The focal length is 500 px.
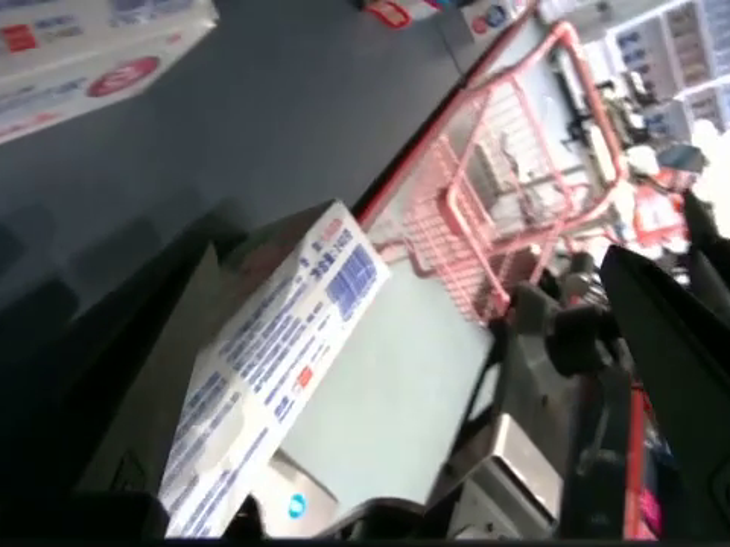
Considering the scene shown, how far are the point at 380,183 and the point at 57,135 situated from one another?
8.48 inches

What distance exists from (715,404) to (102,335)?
185 millimetres

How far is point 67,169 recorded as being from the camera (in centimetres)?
17.9

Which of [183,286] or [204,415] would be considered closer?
[183,286]

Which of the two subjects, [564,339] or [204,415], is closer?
[204,415]

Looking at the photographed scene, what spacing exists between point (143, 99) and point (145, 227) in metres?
0.054

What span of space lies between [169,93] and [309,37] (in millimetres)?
113

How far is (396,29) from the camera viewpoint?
1.276 feet

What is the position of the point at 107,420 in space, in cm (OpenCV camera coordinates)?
(-3.8, 2.2, 7.4)

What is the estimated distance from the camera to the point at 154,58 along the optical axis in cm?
17.1

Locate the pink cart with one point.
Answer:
(499,198)

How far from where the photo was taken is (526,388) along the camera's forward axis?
60.7cm

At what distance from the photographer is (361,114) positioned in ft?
1.102

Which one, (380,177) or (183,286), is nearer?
(183,286)

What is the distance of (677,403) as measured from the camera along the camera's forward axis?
9.2 centimetres

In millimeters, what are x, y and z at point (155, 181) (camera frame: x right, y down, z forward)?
(-84, -37, 204)

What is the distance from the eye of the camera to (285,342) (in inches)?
6.70

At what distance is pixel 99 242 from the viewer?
0.184 m
